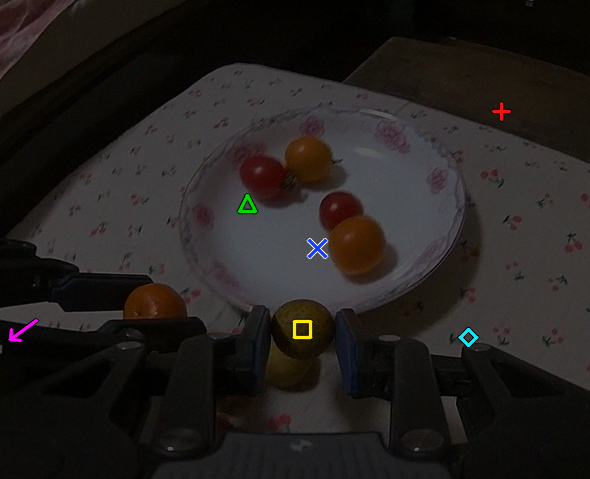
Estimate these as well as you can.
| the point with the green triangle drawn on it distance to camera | 0.30m |
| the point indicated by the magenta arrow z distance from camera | 0.11m |
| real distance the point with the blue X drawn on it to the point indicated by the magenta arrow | 0.20m |
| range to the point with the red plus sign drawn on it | 0.36m |
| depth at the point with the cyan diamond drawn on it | 0.22m |
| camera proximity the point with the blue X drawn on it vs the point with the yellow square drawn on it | the point with the yellow square drawn on it |
